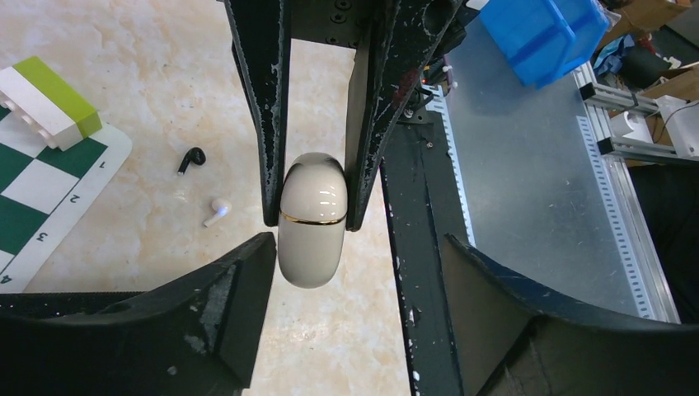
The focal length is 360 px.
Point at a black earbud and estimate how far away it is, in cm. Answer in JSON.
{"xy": [195, 156], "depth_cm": 35.2}
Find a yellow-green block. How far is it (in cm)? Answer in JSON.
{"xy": [32, 68], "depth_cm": 28.9}
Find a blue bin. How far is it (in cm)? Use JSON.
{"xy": [546, 32], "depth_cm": 57.3}
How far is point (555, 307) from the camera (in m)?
0.078
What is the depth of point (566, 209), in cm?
60.1
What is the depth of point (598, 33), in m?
0.641
